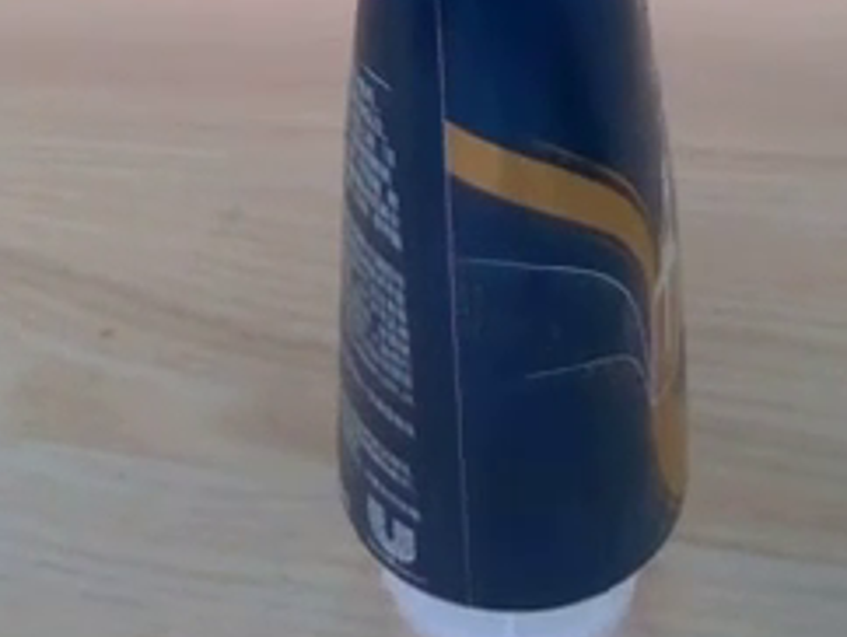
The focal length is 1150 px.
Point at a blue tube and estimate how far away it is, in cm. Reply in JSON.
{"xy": [509, 222], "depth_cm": 12.7}
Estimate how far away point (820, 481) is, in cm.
22.4
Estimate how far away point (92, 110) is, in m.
0.359
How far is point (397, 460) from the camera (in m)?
0.156
